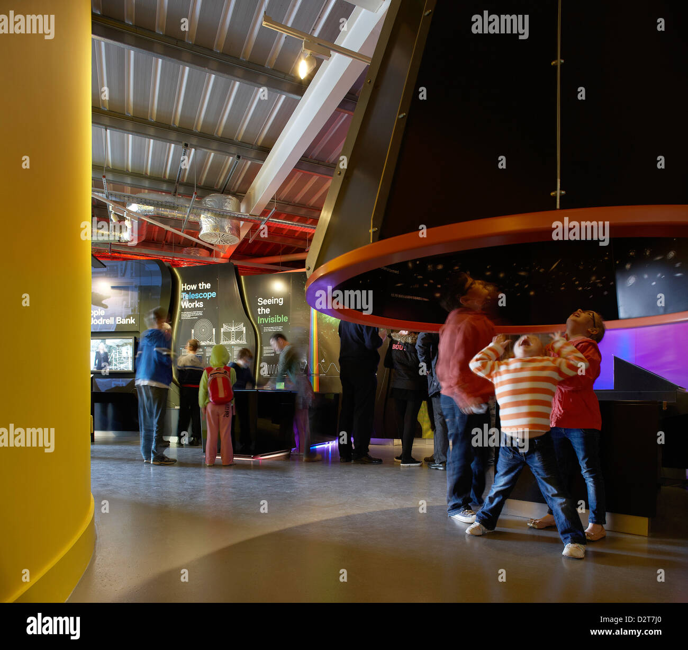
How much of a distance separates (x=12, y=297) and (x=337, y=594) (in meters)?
1.71

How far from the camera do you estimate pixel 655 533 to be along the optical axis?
3.17 metres

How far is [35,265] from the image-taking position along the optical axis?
192cm

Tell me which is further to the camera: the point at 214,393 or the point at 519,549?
the point at 214,393

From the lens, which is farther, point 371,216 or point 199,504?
point 199,504

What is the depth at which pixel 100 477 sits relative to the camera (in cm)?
499

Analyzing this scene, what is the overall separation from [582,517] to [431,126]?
8.74ft

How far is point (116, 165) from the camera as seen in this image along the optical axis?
8984 mm

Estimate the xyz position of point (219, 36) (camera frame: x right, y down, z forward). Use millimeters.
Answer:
(-1335, -3104, 5449)

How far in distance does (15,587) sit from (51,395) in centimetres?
71

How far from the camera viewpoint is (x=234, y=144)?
7.98 meters

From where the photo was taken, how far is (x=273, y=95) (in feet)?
22.4

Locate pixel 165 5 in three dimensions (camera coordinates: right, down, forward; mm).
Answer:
(-1761, -3156, 5008)

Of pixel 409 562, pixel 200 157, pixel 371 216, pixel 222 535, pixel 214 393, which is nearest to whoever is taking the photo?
pixel 371 216

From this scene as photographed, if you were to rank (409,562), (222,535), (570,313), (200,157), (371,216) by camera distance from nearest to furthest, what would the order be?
(371,216) → (409,562) → (222,535) → (570,313) → (200,157)

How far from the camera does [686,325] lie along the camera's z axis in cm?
607

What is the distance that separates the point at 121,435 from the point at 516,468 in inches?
328

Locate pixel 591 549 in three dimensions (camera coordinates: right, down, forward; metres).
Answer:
(1.39, 1.25, 2.83)

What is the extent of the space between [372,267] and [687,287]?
216cm

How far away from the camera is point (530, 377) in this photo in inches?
110

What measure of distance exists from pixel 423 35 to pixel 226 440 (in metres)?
4.72

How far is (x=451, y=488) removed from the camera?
11.1 feet
